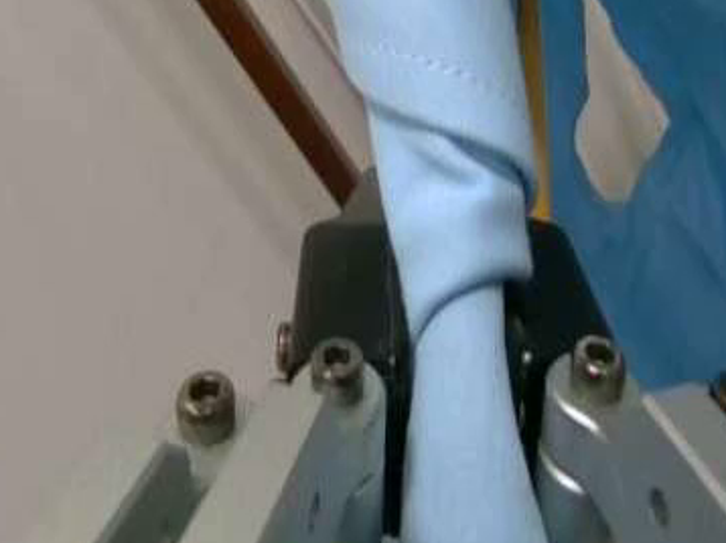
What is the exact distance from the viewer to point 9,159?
0.592 m

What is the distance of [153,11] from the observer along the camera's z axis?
82.1 centimetres

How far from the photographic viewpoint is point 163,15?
834 millimetres

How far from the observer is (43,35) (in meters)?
0.672

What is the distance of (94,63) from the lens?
712 millimetres

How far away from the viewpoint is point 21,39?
64.7cm

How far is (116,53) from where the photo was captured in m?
0.744

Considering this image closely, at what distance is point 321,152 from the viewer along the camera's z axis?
833 mm
